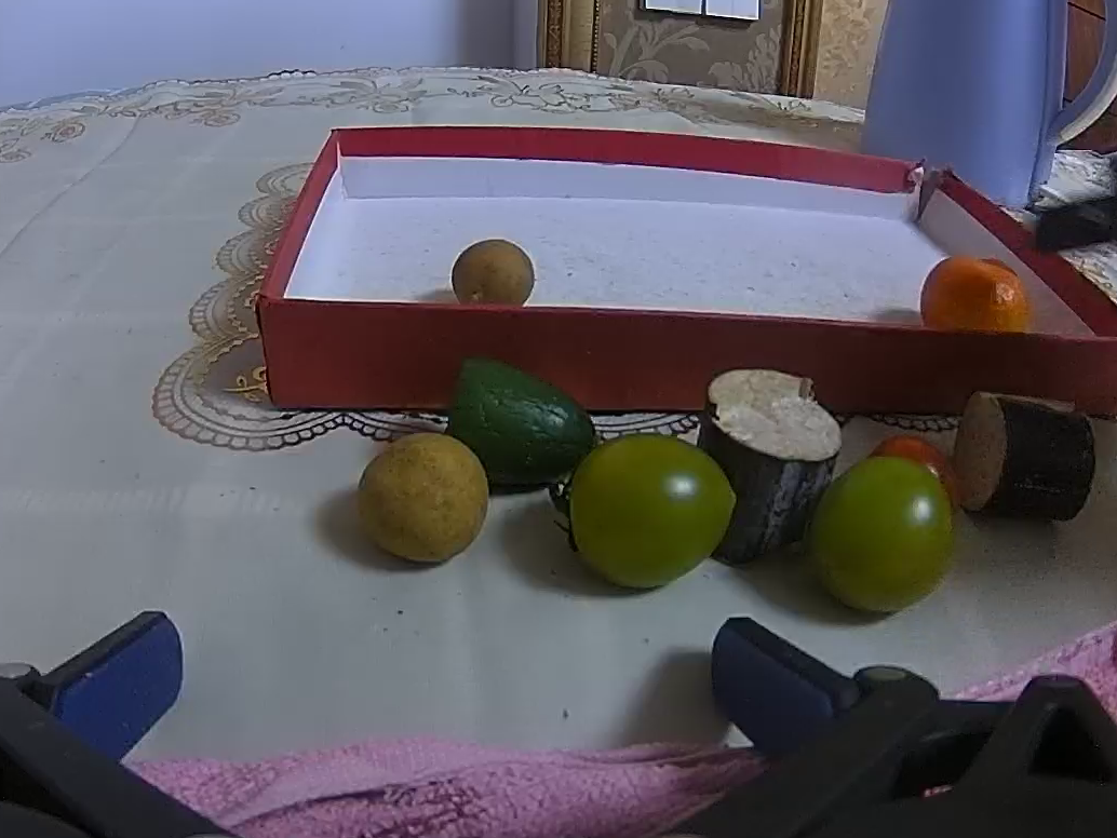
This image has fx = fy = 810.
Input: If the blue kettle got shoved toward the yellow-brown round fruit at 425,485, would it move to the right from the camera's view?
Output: no
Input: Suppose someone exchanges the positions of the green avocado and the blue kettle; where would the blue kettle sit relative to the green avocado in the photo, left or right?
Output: left
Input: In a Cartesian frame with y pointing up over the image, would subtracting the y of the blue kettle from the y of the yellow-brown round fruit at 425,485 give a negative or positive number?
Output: negative
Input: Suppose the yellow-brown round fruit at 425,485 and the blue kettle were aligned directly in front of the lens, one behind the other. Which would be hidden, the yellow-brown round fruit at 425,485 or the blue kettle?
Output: the blue kettle
